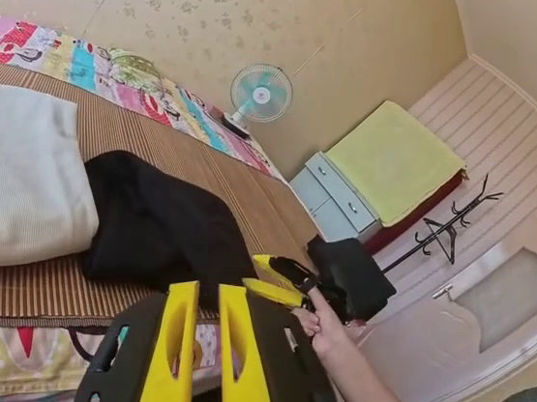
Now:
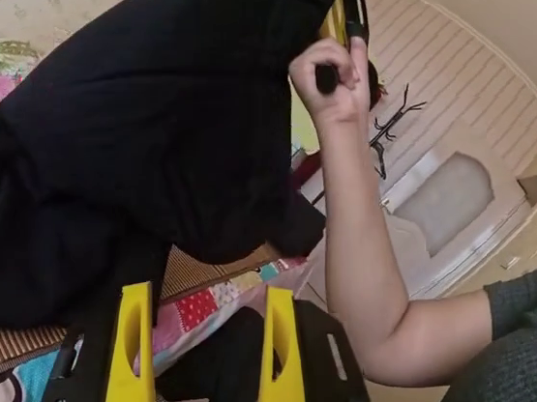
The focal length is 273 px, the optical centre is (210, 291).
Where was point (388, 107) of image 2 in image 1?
[467, 193]
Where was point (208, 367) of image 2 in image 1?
hidden
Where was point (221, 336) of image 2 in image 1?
hidden
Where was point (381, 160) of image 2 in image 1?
[452, 245]
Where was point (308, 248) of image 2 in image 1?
[368, 314]
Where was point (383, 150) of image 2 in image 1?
[456, 235]
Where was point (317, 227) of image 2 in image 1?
[384, 294]
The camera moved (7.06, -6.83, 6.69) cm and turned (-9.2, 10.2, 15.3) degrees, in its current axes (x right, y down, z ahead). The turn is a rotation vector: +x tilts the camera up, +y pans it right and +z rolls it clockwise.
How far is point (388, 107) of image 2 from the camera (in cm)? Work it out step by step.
In image 1: (467, 193)
Lens distortion: too large to triangulate
Depth: about 185.9 cm
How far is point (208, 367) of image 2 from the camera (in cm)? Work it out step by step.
In image 1: hidden, so can't triangulate
Depth: about 63.1 cm
